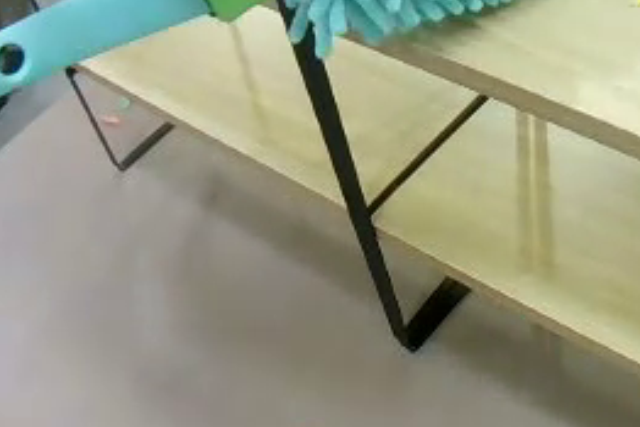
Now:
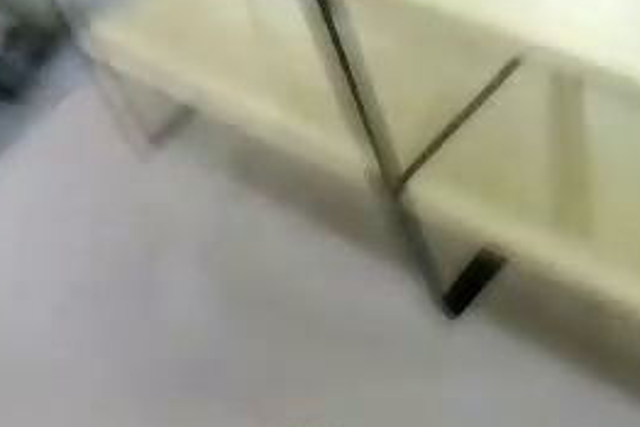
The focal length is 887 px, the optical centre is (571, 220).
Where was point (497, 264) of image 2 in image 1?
[456, 298]
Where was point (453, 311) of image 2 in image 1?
[412, 343]
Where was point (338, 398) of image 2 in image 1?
[307, 422]
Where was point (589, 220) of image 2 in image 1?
[551, 257]
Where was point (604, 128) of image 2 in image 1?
[569, 165]
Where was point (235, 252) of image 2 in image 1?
[199, 276]
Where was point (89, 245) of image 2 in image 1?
[52, 264]
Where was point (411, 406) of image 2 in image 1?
out of view
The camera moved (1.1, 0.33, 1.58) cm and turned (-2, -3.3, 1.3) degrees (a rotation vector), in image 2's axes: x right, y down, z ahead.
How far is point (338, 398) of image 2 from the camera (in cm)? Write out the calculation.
Same point in image 1: (307, 422)
Lens distortion: too large to triangulate
Depth by eye ~ 72.3 cm
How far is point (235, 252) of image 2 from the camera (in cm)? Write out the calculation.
Same point in image 1: (199, 276)
Lens distortion: too large to triangulate
Depth by eye ~ 84.8 cm
